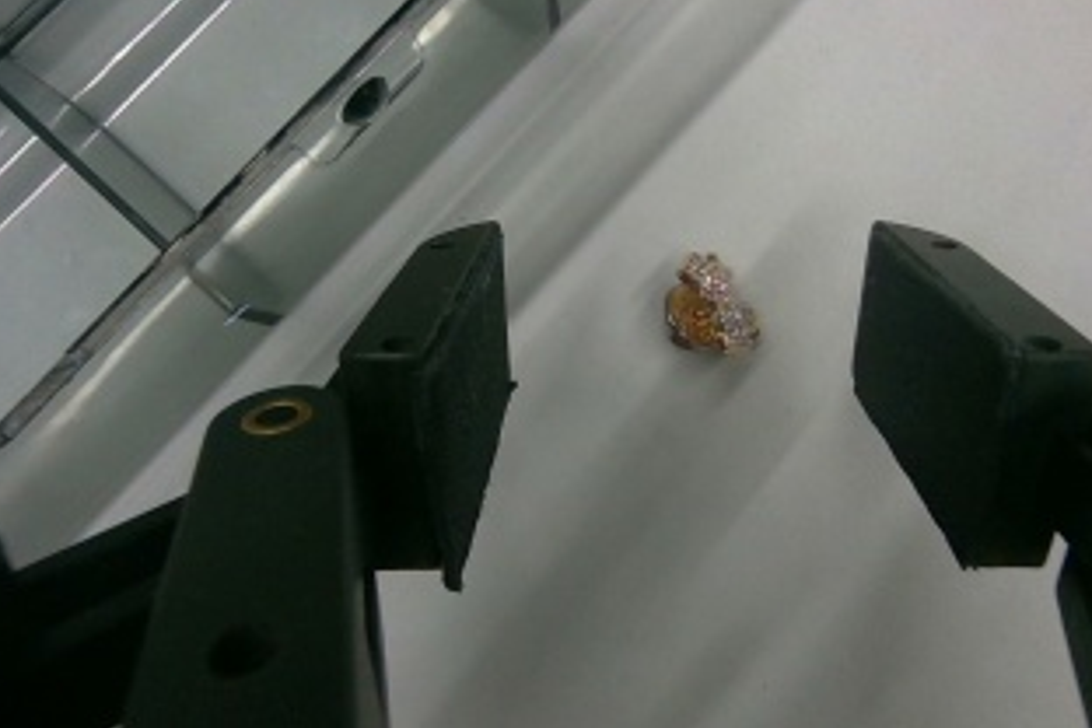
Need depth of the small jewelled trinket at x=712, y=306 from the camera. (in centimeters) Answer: about 11.8 centimeters
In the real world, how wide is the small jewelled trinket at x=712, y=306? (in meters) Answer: about 0.012 meters
